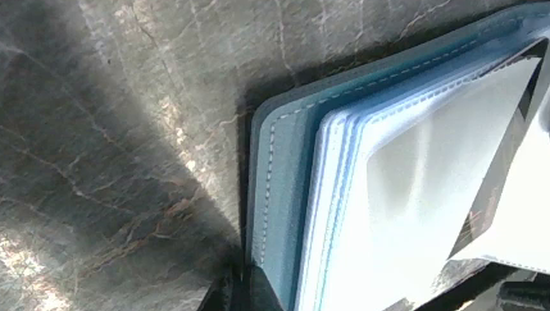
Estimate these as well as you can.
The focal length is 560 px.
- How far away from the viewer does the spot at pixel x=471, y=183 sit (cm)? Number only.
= 15.8
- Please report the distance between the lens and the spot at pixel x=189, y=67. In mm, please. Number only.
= 98
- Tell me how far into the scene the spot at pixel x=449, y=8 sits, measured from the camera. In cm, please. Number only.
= 12.6
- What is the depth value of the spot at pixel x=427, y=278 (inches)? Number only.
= 7.2
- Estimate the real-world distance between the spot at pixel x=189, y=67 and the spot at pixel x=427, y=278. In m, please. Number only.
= 0.121
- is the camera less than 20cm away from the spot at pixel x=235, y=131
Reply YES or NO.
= YES.
